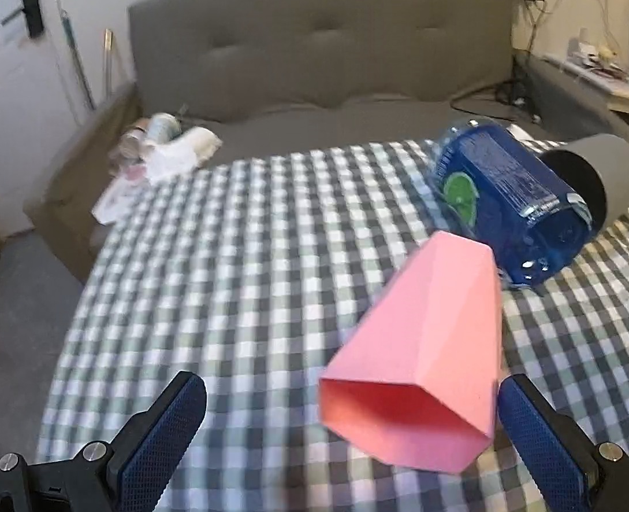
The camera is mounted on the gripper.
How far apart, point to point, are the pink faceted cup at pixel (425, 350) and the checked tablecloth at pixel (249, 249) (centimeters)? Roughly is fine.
17cm
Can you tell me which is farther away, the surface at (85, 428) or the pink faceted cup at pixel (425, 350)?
the surface at (85, 428)
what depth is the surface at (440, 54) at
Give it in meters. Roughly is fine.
0.89m
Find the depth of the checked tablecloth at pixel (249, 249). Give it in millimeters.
246mm
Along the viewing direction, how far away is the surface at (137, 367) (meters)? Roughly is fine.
0.18m
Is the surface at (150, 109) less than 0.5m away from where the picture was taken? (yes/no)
no
